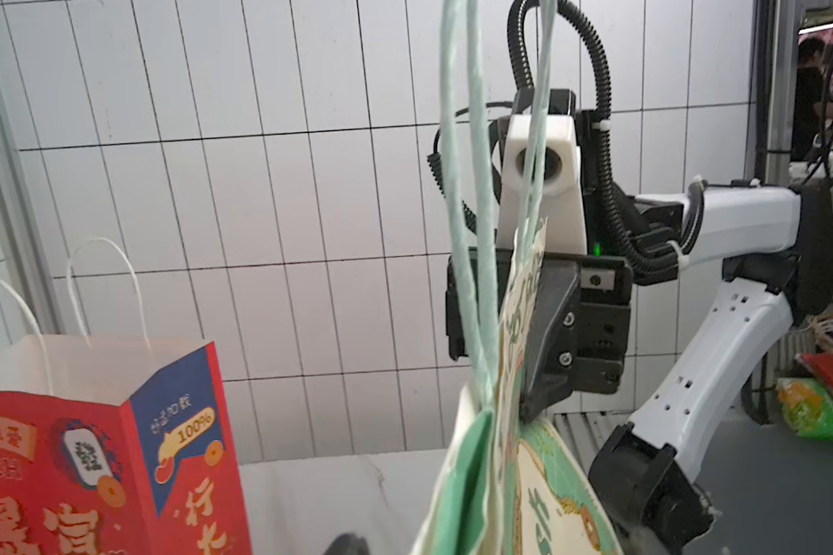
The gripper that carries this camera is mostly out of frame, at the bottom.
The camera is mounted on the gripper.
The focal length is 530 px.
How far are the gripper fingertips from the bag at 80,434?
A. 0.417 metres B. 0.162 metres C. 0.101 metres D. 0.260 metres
A
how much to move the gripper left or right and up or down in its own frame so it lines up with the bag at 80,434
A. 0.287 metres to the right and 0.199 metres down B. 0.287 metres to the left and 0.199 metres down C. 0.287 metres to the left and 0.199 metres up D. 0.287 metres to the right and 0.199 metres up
B
